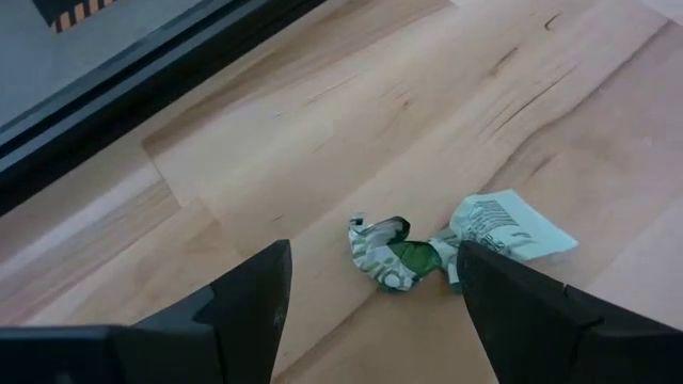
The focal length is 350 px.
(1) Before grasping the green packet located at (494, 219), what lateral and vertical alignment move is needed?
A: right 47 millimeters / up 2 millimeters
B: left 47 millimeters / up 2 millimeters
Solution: A
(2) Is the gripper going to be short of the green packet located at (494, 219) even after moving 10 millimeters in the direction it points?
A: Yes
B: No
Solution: A
